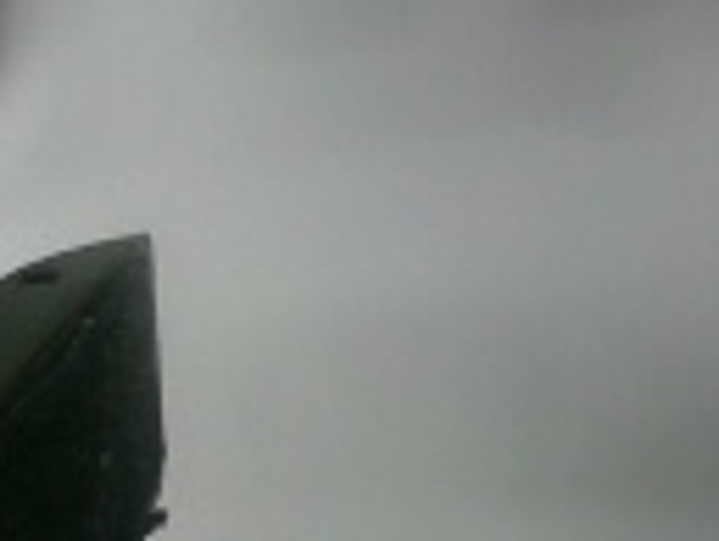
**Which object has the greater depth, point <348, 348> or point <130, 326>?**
Point <348, 348>.

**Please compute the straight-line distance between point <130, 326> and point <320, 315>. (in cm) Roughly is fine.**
9 cm.

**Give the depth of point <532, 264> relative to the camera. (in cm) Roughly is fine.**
17 cm.

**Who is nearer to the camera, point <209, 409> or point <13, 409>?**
Point <13, 409>.

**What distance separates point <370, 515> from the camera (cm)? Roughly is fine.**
19 cm.

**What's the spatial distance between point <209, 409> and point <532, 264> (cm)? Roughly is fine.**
6 cm.

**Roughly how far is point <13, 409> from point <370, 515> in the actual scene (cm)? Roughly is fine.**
12 cm.

